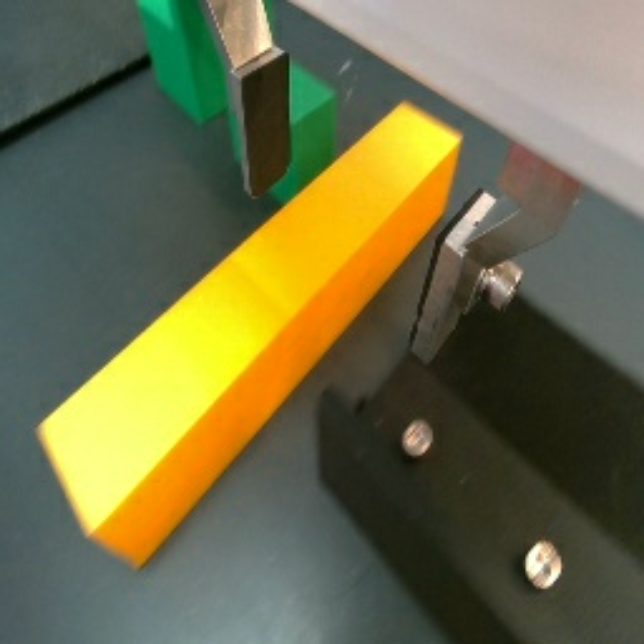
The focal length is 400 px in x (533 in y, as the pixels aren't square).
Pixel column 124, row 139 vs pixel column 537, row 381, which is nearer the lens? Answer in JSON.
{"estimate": "pixel column 537, row 381"}
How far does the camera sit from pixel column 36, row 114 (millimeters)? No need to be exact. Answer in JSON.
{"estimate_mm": 272}
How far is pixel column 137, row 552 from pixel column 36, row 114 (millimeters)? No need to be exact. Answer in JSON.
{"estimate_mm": 255}
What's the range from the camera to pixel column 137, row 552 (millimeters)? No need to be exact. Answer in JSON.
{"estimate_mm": 135}
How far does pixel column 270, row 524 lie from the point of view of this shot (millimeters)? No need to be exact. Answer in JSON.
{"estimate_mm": 149}
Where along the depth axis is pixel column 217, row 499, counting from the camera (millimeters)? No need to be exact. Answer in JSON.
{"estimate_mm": 154}
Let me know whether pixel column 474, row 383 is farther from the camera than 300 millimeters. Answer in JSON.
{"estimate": false}
